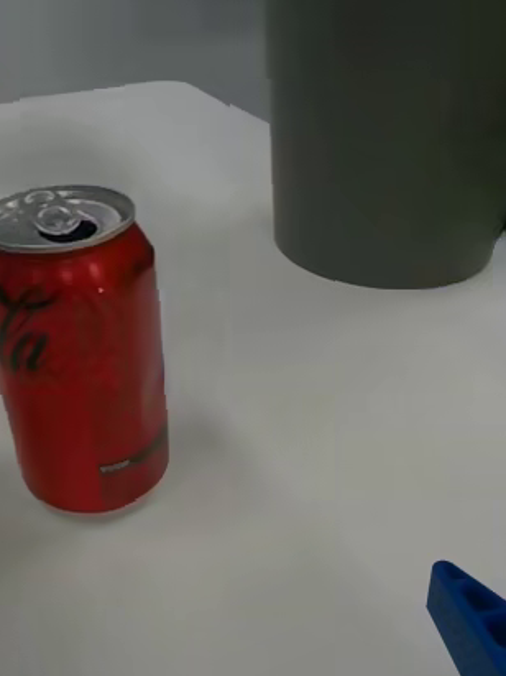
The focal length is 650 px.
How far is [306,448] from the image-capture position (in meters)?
0.314

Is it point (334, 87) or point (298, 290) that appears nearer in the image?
point (334, 87)

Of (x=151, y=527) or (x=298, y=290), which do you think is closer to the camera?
(x=151, y=527)

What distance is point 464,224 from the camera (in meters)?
0.422

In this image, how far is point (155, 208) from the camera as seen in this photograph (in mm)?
562

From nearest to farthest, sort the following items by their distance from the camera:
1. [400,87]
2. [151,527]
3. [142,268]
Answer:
[142,268] → [151,527] → [400,87]

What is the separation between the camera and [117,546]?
0.256 metres

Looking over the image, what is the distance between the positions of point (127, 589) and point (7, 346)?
104 millimetres

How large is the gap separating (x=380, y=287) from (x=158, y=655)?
29.5cm

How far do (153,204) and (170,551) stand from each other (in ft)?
1.233

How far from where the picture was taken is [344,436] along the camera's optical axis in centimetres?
32.2

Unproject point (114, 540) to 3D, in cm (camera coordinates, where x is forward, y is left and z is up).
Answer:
(25.9, 5.8, -8.4)

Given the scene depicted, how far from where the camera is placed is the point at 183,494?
0.284 metres

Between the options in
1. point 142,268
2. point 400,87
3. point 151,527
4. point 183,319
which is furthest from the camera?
point 183,319

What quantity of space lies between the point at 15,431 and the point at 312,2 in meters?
0.283

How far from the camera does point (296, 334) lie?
1.307 ft

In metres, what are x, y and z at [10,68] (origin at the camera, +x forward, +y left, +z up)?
(1.466, 0.546, 0.606)

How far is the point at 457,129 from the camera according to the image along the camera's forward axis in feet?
1.248

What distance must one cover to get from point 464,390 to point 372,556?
5.10 inches

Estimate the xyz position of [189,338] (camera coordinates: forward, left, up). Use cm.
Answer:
(39.4, 3.9, -0.1)

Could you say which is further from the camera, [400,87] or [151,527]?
[400,87]

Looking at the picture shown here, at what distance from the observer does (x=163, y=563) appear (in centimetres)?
25.1

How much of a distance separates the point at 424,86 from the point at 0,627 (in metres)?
0.336
